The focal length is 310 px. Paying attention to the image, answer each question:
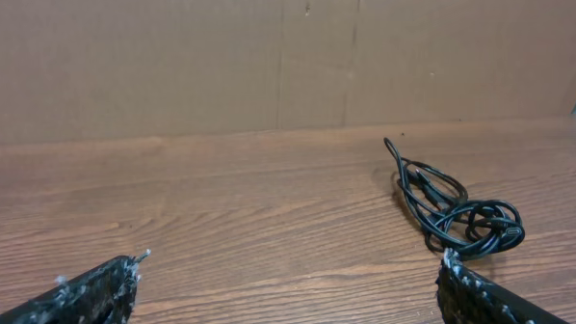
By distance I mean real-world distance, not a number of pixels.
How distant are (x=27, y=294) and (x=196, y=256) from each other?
0.489 ft

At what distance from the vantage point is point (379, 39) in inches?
24.15

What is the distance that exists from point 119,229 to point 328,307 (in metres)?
0.252

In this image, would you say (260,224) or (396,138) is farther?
(396,138)

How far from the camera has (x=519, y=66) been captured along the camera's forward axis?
28.36 inches

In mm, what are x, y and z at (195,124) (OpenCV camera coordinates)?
(-178, -71, 602)

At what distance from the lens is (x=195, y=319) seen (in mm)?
266

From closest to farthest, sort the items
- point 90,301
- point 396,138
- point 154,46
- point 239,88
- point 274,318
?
point 90,301
point 274,318
point 154,46
point 239,88
point 396,138

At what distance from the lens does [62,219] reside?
1.224 ft

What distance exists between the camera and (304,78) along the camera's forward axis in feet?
2.011

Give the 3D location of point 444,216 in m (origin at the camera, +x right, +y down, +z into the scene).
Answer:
(0.193, 0.067, 0.381)

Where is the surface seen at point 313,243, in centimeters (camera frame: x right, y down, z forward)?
(2.9, 9.2, 35.5)

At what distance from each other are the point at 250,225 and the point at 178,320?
13.7cm

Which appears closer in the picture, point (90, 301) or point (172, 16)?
point (90, 301)

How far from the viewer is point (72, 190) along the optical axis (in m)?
0.427

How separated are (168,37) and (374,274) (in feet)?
1.577

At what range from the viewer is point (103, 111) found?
0.552 meters

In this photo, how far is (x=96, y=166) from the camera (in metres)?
0.484

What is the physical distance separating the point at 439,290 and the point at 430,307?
231 millimetres

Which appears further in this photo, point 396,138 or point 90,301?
point 396,138

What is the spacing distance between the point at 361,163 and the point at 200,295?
1.116 ft

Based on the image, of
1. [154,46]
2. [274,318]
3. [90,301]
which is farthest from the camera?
[154,46]

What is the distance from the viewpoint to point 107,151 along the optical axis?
1.725ft
